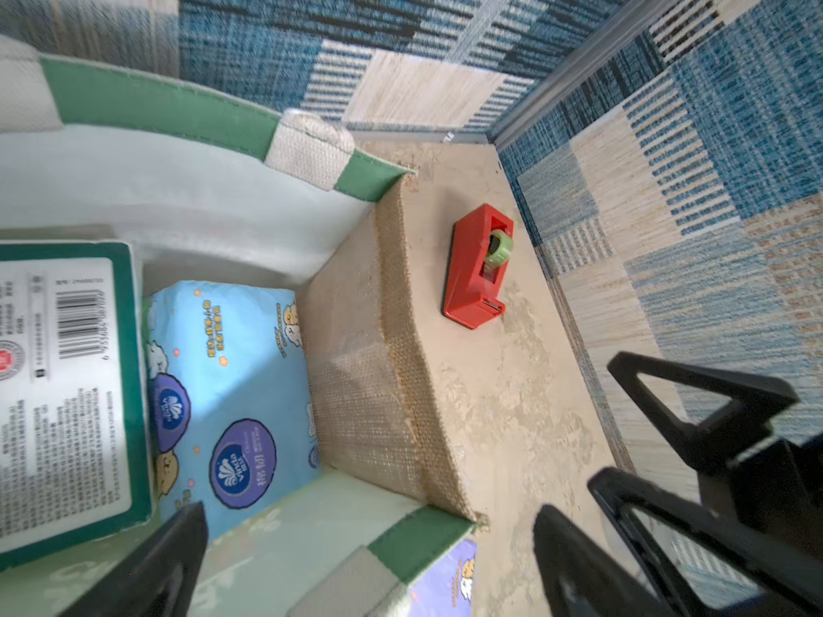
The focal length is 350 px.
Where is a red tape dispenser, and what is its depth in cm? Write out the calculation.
Position in the image: (476, 268)
Endpoints: (471, 329), (486, 203)
Span in pixels = √((486 - 471)² + (329 - 203)²) = 127 px
Real span ≈ 16.7 cm
Depth = focal length · real span / span in pixels = 350 · 16.7 / 127 = 46.0 cm
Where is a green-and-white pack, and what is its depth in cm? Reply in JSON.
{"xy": [13, 384], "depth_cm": 15.2}
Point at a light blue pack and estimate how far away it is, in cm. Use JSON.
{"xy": [228, 384], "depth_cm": 20.8}
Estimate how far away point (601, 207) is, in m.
0.56
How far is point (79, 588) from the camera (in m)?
0.14
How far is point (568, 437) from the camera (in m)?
0.55
